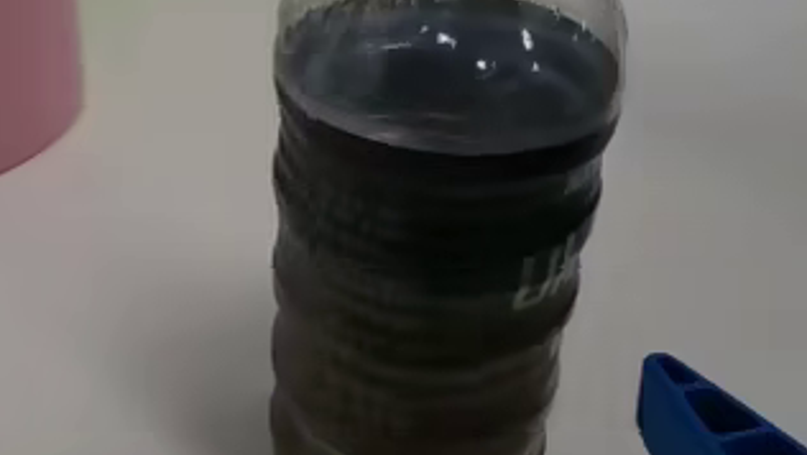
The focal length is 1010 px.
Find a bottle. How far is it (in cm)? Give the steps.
Location: (448, 95)
Endpoints: (282, 132), (609, 138)
Size in pixels = √((609 − 282)² + (138 − 132)²) = 327 px
True size ≈ 6.1 cm
Depth = focal length × true size / size in pixels = 1010 × 6.1 / 327 = 18.8 cm
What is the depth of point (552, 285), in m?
0.20
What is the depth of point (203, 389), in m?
0.28
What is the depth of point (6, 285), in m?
0.33
